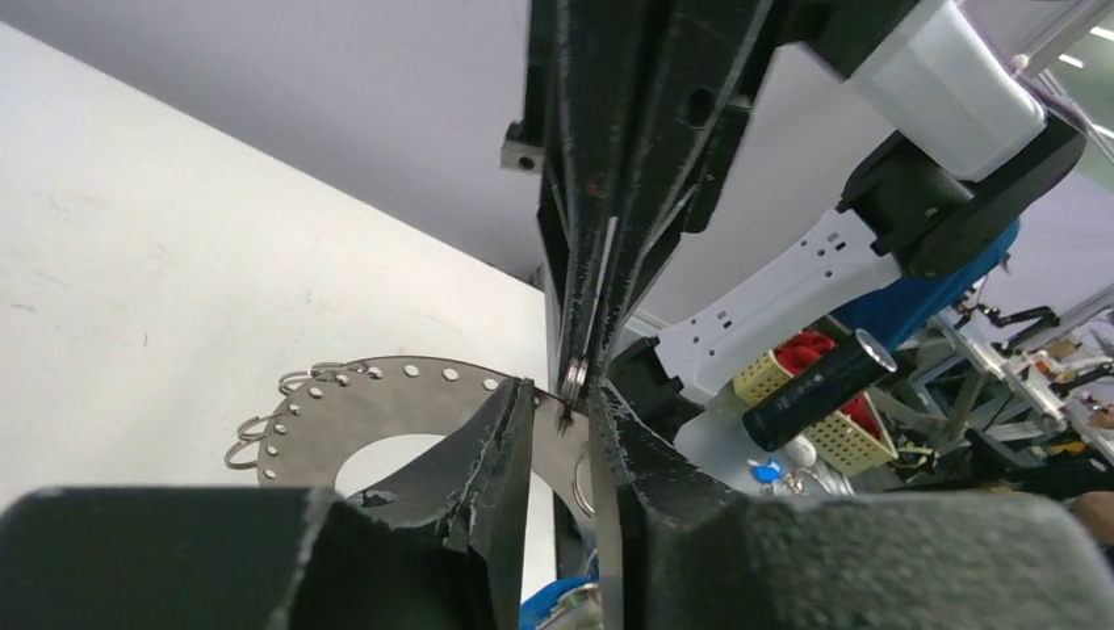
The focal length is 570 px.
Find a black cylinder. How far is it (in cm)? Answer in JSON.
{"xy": [815, 390], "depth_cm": 76.3}
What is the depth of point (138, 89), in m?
0.587
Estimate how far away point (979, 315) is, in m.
2.606
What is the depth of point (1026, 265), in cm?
247.6
